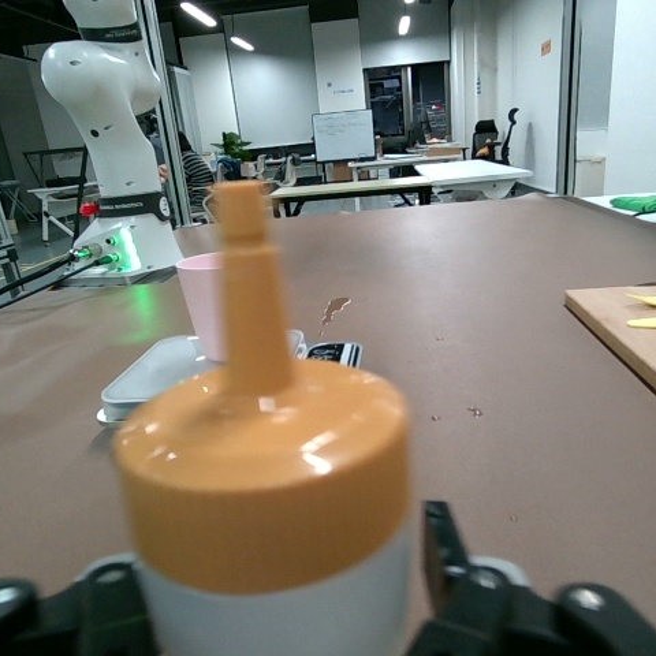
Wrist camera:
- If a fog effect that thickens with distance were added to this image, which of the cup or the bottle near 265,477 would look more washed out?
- The cup.
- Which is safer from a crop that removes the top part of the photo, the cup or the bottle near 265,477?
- The bottle.
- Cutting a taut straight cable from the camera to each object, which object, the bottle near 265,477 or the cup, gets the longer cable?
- The cup.
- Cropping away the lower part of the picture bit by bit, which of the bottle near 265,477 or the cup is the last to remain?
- The cup.
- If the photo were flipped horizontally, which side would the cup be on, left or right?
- Right.
